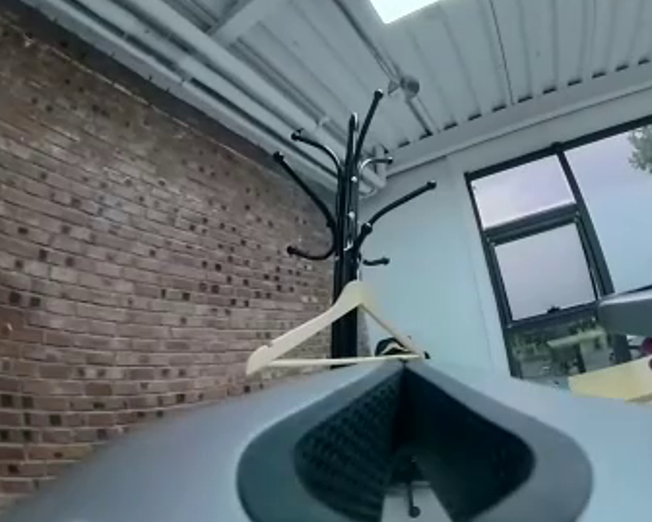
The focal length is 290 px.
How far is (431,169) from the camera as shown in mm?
2575

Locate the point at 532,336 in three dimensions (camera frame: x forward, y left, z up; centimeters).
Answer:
(194.2, -160.0, -66.1)

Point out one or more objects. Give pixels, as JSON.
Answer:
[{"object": "hanger", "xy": [330, 336]}]

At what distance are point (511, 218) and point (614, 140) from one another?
1225mm

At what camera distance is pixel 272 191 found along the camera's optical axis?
6.764 feet

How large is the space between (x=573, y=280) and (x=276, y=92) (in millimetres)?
2559

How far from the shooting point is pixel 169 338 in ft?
4.347

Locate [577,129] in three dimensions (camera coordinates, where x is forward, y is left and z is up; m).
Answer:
(1.768, -2.141, 1.135)

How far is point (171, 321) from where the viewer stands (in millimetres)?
1352

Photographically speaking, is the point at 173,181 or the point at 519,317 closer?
the point at 173,181

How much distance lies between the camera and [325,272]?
7.697 ft

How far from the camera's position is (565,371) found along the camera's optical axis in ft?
5.747

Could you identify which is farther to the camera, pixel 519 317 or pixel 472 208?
pixel 472 208

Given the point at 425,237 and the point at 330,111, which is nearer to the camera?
the point at 330,111

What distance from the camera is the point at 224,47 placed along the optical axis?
1368 millimetres

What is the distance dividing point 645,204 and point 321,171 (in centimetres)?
274.0

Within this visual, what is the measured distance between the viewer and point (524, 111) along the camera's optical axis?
190.3 centimetres

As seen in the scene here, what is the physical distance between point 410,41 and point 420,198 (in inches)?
55.95
